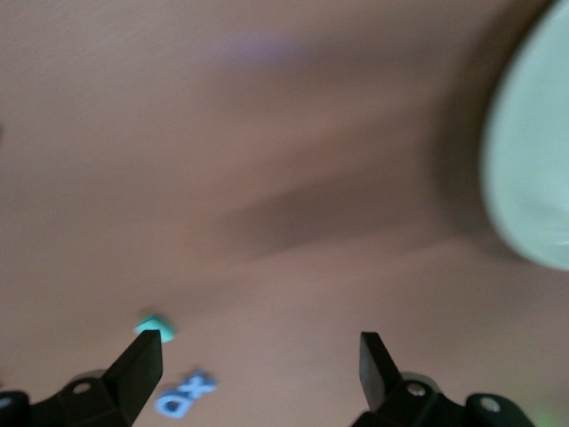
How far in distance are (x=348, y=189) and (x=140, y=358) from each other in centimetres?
15.1

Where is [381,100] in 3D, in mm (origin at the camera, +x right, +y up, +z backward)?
(54, 66, -196)

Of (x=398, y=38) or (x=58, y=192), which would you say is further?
(x=58, y=192)

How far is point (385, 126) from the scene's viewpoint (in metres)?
0.203

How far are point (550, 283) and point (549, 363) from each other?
0.101 metres

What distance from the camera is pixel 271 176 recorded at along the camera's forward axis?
216mm

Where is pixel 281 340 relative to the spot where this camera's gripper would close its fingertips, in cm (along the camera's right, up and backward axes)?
(0.6, -4.4, -12.1)

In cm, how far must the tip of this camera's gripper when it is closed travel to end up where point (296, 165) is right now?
10.4

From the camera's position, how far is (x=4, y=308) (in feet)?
0.846

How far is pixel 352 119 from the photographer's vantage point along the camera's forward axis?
0.200 m

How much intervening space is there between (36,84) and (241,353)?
0.777 feet

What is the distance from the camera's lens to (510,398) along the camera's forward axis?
1.099 feet

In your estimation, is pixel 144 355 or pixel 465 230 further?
pixel 465 230

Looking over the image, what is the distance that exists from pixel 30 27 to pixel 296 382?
1.039ft

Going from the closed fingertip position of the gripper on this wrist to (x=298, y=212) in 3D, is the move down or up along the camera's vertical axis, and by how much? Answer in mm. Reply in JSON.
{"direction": "up", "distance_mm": 62}

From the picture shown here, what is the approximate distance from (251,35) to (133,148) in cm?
9.4

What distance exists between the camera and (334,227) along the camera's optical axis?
0.235 m

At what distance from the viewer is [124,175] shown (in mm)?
211

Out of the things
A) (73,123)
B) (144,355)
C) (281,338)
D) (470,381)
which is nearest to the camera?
(144,355)

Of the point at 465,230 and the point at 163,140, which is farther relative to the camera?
the point at 465,230

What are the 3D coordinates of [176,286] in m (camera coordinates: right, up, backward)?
(-0.081, -0.052, -0.253)

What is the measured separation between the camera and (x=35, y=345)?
0.277 m

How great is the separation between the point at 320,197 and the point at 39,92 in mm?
171

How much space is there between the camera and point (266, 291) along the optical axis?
0.851 ft

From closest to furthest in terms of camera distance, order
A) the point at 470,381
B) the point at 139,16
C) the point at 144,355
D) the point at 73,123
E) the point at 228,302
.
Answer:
1. the point at 144,355
2. the point at 139,16
3. the point at 73,123
4. the point at 228,302
5. the point at 470,381

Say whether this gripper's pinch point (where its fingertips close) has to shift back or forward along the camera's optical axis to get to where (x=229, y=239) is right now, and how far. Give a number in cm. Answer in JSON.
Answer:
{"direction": "forward", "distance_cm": 7.3}

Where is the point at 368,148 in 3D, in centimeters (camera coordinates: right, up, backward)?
(5.0, 4.1, -20.9)
